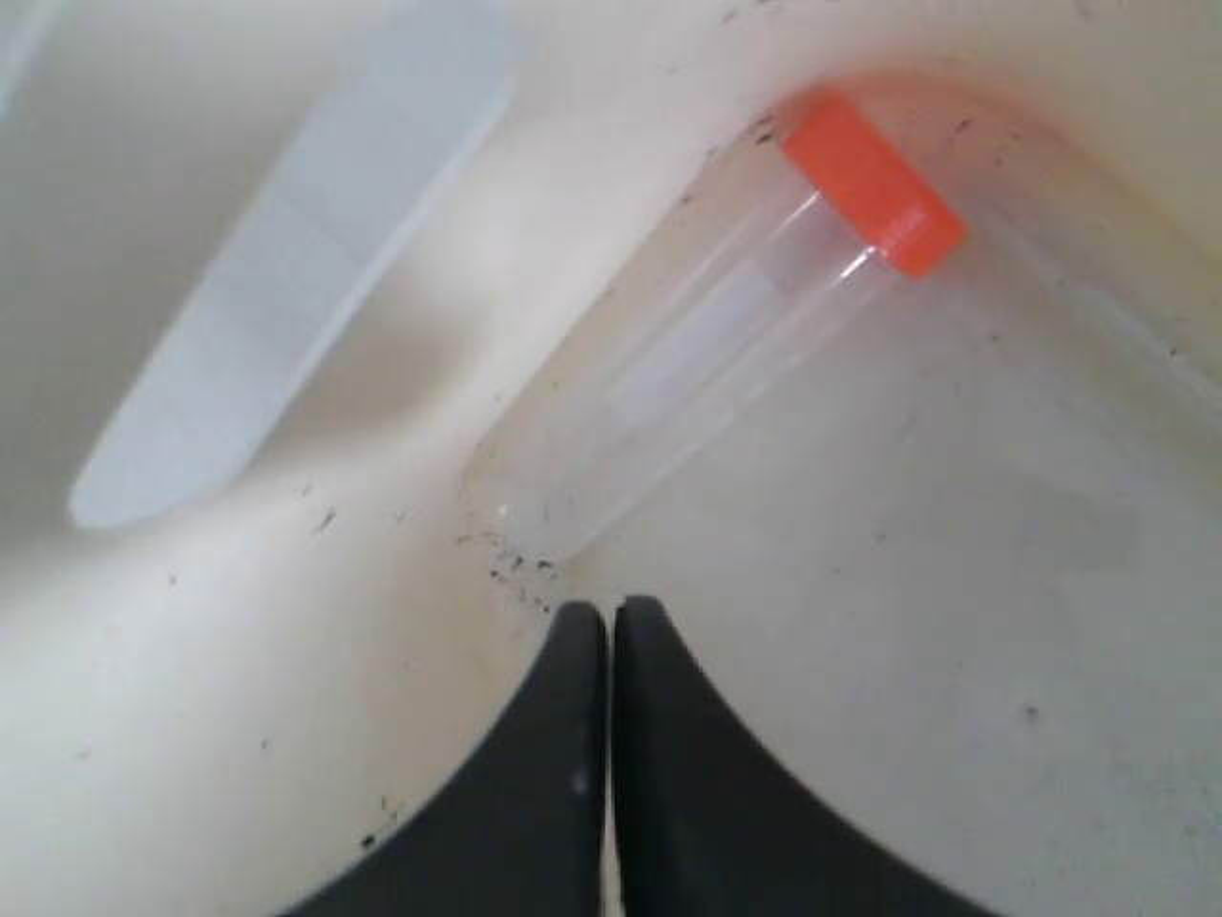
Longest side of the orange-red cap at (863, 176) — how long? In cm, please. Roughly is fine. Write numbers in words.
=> Four centimetres.
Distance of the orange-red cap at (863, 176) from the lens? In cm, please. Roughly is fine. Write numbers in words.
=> Seventeen centimetres.
